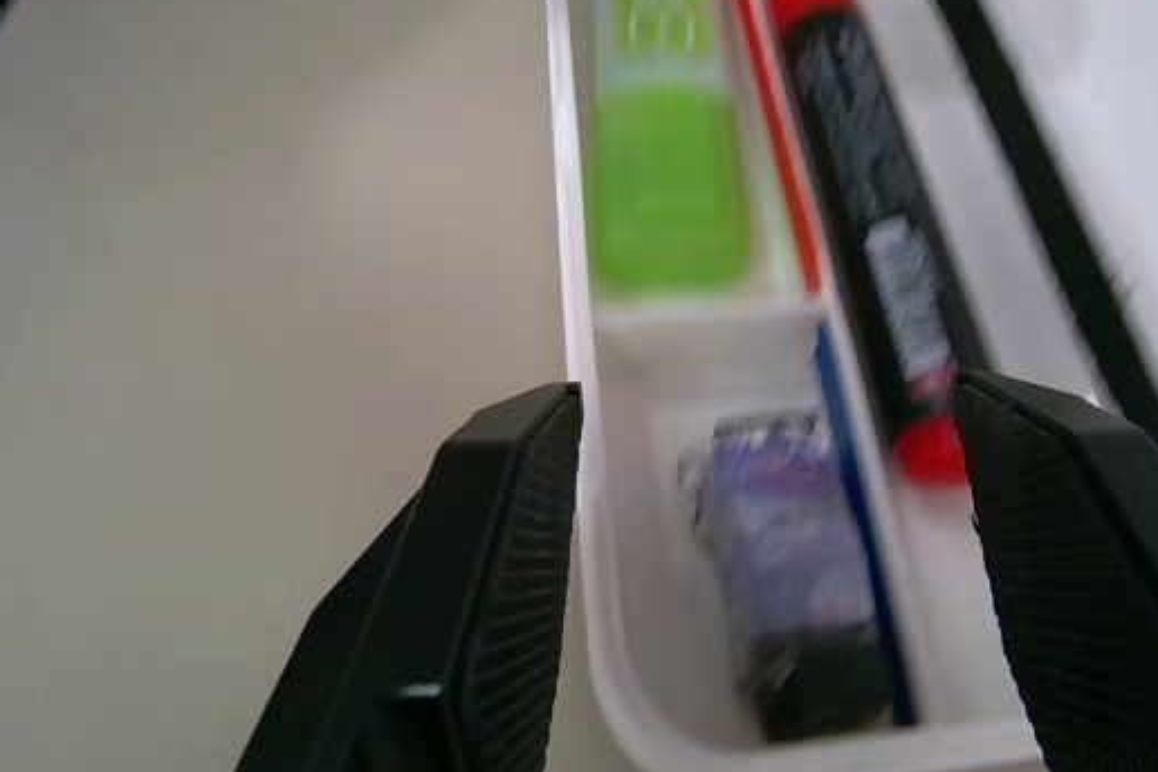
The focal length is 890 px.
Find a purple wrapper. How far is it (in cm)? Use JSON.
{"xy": [782, 562], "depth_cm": 12.9}
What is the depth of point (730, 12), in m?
0.198
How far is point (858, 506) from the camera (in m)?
0.139
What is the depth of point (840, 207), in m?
0.165
